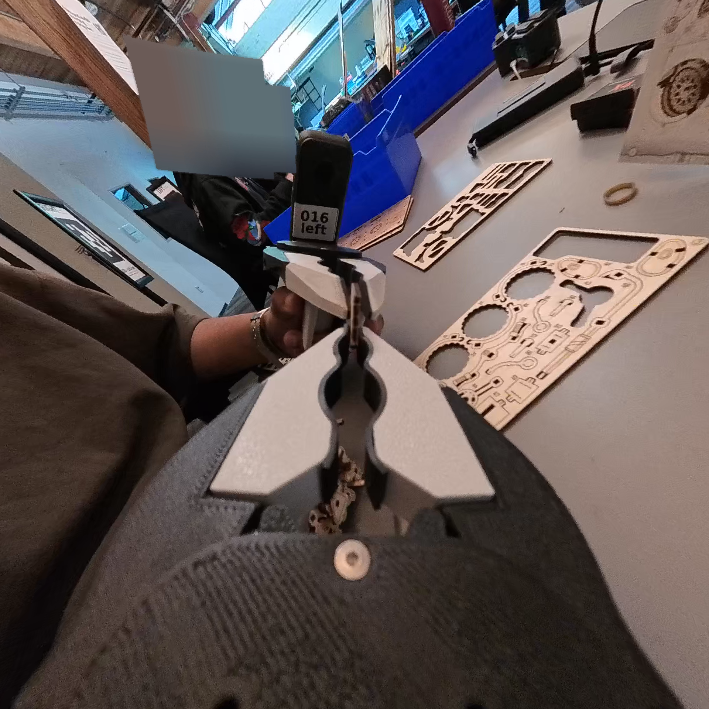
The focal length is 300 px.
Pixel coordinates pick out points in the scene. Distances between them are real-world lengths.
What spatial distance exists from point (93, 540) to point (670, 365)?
36.3 cm

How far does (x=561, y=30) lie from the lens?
535mm

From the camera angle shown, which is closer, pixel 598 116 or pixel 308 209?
pixel 308 209

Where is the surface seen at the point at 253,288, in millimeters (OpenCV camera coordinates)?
(-452, -296, 1328)

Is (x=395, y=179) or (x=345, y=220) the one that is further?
(x=345, y=220)

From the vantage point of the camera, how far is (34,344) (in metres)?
0.248

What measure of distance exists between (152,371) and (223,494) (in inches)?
14.39

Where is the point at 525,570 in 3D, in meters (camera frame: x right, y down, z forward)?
(0.030, 0.038, 0.052)

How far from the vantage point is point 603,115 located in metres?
0.273

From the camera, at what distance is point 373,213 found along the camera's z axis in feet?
1.694

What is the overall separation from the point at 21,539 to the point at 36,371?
127 mm

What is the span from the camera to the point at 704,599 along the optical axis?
0.095m

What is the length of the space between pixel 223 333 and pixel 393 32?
3.723 ft

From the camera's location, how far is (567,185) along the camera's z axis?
10.37 inches

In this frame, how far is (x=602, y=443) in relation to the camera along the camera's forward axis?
13.6 centimetres

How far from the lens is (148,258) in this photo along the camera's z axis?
379.1cm

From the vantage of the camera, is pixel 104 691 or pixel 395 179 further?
pixel 395 179
